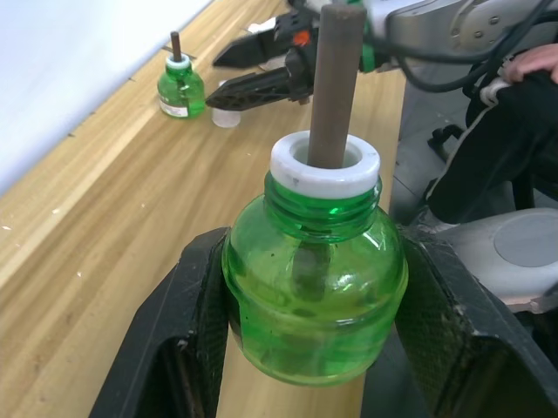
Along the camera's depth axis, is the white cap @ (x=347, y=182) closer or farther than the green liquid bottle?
Closer.
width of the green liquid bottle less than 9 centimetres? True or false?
True.
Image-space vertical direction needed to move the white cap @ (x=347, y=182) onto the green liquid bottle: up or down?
Up.
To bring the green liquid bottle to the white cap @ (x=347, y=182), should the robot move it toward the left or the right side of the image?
Right.
